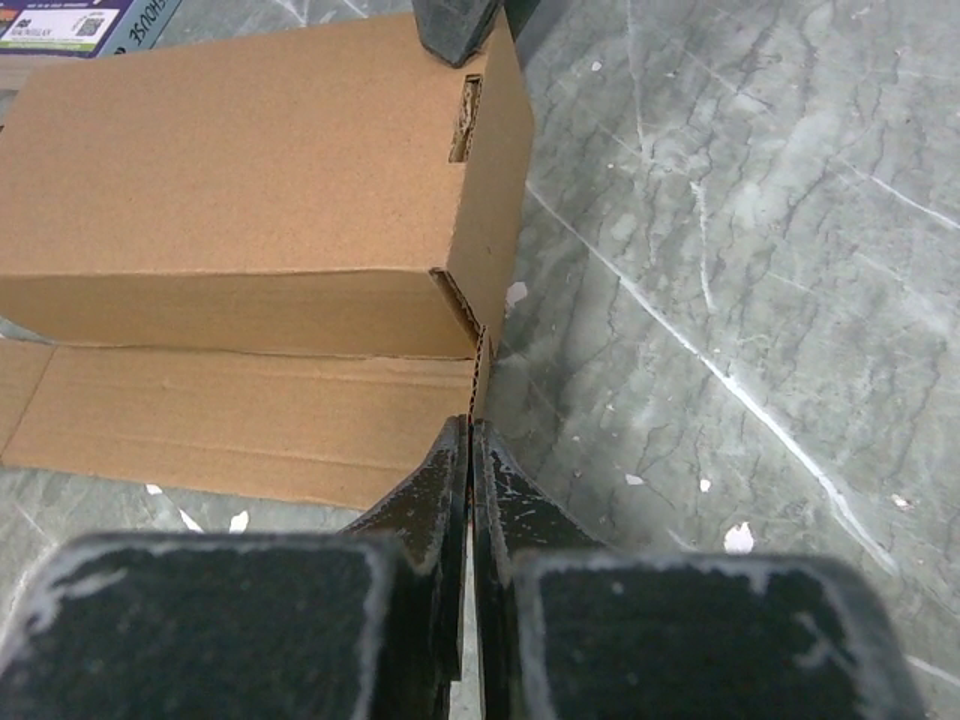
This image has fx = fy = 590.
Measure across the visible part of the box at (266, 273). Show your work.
Actual span ≈ 14.5 cm
Opposite edges: (266, 36), (266, 495)
Span in the image = 495 - 36 = 459 px
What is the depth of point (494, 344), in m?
0.176
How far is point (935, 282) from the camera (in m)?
0.155
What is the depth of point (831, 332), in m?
0.157
